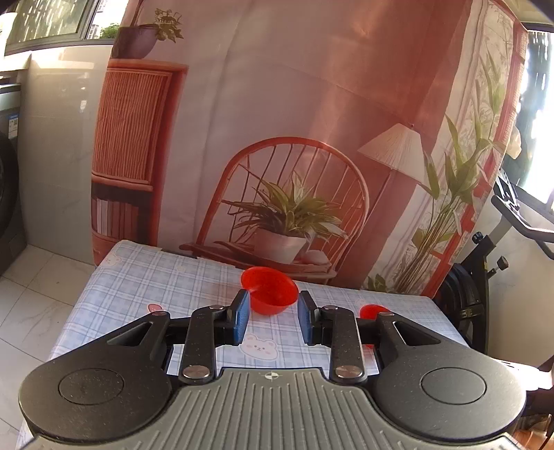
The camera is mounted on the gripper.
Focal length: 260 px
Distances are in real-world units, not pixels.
**Distance of the point at (x=459, y=241) relative to the point at (x=63, y=185)? Round it. Say it as you would aloud.**
One hundred fifty-five centimetres

**distance from camera to the point at (x=459, y=241)? Round it. Say it as you would aloud.**
Seventy-four centimetres

**Determine whether the point at (x=308, y=224) is positioned at a distance of less than 30 centimetres from the camera.**
Nope

**Which object, the point at (x=249, y=384) or the point at (x=166, y=217), has more distance to the camera?**
The point at (x=166, y=217)

